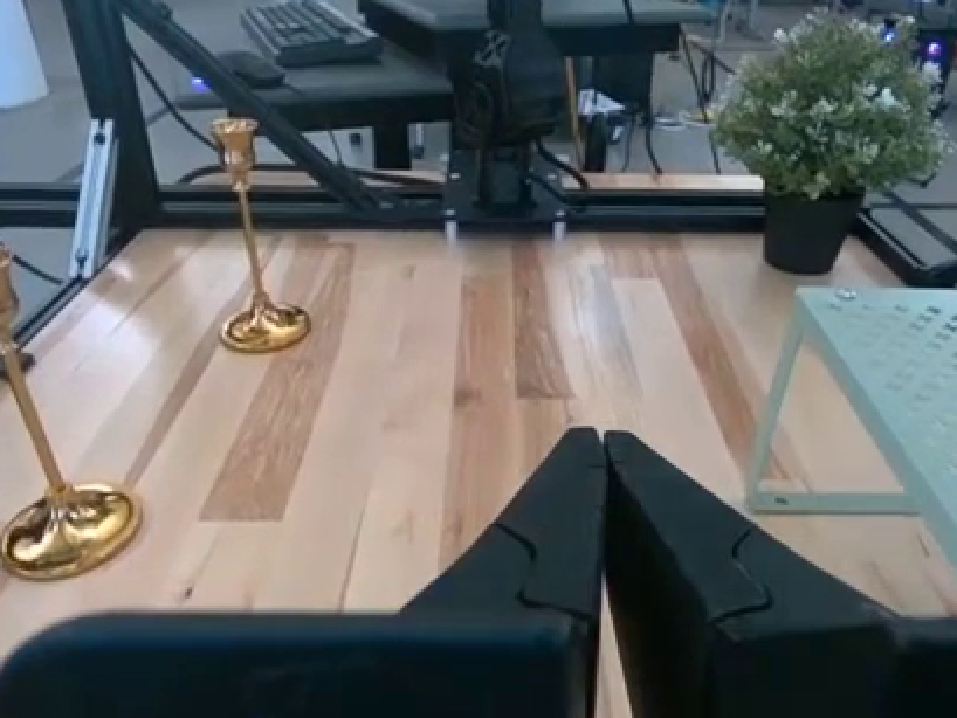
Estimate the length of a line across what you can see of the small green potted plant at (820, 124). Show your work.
Real size ≈ 14.4 cm
Edge pixels: (756, 57), (880, 187)
Apparent size = √((880 - 756)² + (187 - 57)²) = 180 px
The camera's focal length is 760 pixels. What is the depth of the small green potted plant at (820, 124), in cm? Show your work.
Distance = focal length × real size / apparent size = 760 × 14.4 / 180 = 60.8 cm
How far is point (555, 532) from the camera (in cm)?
7.3
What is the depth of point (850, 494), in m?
0.432
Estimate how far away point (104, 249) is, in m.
0.665
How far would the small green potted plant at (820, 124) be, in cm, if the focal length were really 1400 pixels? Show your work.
Distance = focal length × real size / apparent size = 1400 × 14.4 / 180 = 112.0 cm
